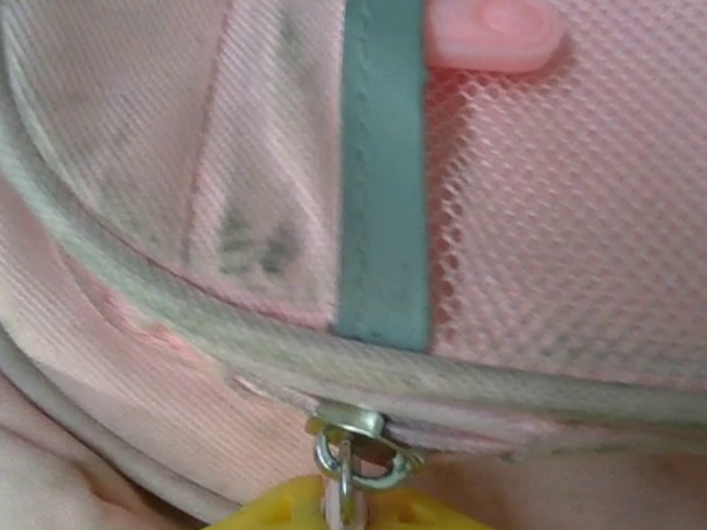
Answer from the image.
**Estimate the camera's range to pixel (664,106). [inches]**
3.2 inches

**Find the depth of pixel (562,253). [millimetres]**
76 millimetres

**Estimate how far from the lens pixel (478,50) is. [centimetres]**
8.1 centimetres

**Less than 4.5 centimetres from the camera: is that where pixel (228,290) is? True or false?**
False

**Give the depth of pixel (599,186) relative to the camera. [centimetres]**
7.8 centimetres

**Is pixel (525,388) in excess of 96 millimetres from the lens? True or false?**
False

